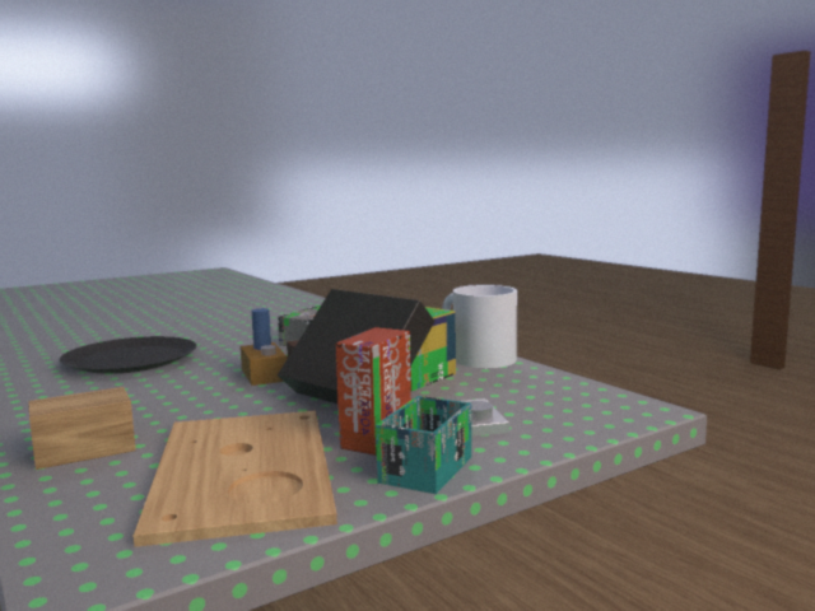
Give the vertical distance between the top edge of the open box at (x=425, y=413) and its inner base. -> 4.2 cm
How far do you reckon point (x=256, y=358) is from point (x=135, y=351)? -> 22.8 cm
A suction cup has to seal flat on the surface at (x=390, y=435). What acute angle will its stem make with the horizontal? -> 0°
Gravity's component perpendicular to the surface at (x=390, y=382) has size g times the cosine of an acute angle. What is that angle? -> 90°
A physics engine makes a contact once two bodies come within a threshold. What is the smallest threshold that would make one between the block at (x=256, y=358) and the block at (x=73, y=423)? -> 15.5 cm
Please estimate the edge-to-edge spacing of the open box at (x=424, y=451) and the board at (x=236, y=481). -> 3.4 cm
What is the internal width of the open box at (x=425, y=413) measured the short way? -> 4.1 cm
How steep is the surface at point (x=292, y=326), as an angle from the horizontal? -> 90°
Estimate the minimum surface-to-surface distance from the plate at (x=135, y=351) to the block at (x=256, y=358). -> 7.6 cm
